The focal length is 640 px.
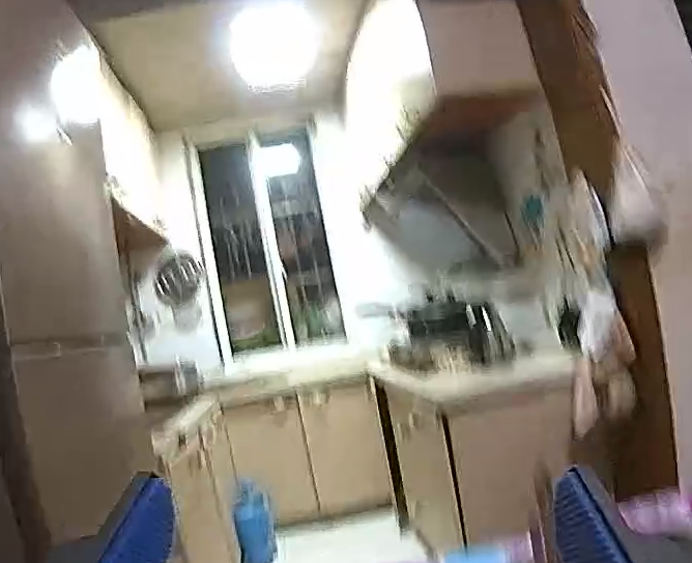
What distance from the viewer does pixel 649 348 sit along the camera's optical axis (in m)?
1.594

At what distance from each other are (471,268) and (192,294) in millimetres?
1619

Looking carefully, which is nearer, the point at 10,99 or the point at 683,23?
the point at 10,99

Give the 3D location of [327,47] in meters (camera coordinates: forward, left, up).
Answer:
(2.953, 0.091, 1.135)

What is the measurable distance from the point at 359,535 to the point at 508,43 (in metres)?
2.309

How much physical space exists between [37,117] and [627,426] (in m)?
1.708

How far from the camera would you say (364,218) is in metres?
3.738

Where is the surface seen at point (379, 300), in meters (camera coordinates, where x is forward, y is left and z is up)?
(3.742, -0.197, -0.109)

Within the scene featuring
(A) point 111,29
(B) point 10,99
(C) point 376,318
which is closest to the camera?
(B) point 10,99

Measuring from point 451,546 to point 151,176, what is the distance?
7.890 ft

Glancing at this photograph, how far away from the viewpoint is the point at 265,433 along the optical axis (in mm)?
3147

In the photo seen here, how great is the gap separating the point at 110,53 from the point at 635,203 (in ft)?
7.092

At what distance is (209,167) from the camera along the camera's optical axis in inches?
148.67

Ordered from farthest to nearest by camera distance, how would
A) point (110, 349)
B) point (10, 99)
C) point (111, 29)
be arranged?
point (111, 29), point (110, 349), point (10, 99)

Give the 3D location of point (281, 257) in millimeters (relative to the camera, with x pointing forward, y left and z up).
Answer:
(3817, 388, 143)

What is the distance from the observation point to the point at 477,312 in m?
2.247

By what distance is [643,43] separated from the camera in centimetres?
164.4

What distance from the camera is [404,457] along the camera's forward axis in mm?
2607

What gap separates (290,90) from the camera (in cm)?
347.0

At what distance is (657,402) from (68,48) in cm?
169.1

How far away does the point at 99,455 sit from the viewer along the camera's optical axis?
1018mm

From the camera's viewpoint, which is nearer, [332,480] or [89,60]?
[89,60]

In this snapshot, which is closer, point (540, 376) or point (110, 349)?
point (110, 349)
